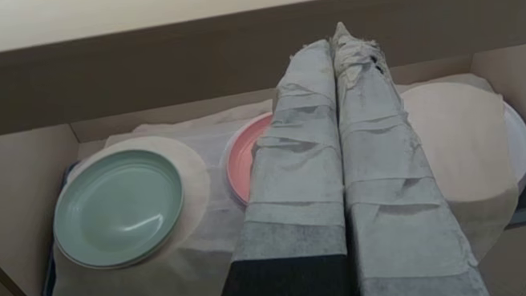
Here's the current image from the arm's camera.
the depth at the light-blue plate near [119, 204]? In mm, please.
772mm.

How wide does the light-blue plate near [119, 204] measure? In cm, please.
18.9cm.

